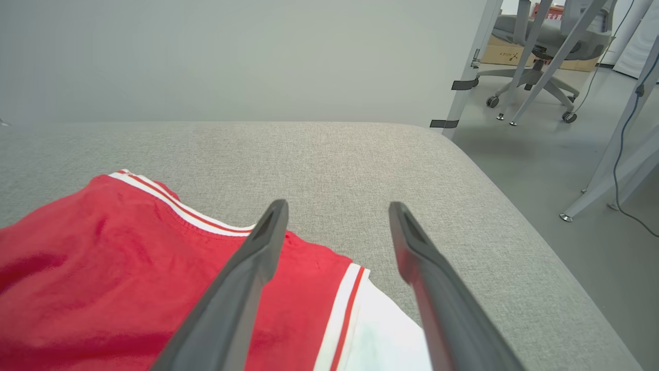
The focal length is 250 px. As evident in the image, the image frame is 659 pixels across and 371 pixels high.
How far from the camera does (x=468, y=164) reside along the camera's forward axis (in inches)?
14.30

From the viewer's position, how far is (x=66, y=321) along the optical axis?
0.136m

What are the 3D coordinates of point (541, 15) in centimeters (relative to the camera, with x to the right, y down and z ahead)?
(92.1, -73.7, 103.7)

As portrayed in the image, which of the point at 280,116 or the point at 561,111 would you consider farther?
the point at 561,111

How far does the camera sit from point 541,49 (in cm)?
129.7

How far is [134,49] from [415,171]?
0.614 meters

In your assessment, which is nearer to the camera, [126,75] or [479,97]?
[126,75]

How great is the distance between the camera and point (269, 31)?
1.598 feet

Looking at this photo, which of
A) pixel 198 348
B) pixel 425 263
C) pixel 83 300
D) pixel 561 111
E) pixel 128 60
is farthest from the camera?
pixel 561 111

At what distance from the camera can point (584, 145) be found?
1192 millimetres

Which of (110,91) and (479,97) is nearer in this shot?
(110,91)

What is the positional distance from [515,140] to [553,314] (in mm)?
1309

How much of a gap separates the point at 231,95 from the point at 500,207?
557 mm

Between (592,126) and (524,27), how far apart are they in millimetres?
672

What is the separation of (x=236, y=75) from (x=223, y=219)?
425mm

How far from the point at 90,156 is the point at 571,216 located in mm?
1188

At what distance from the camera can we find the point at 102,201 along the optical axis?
0.189 meters

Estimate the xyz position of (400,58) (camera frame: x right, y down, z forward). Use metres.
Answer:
(0.148, -0.261, 0.515)

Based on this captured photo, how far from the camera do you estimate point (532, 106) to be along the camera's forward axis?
5.086 feet

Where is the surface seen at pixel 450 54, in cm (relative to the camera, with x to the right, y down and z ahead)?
(25.0, -26.9, 51.0)

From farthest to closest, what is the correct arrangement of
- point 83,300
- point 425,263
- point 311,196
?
point 311,196 → point 83,300 → point 425,263

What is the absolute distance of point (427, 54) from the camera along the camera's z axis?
1.671ft

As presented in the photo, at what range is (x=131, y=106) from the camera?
59.5 cm
